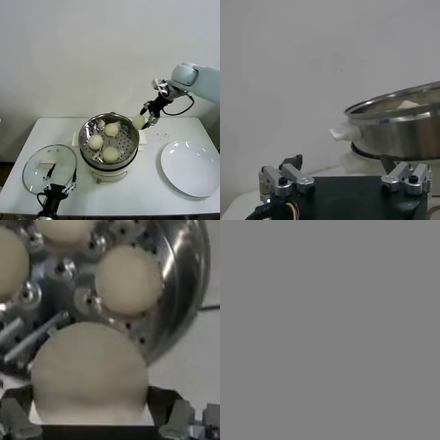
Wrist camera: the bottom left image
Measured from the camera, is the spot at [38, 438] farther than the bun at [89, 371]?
No.
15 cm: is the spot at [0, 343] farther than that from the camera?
Yes.
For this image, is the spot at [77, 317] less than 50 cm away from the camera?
Yes.
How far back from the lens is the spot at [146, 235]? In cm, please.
42 cm.
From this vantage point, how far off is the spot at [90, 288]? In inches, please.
15 in.
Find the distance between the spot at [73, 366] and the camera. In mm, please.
225 mm.
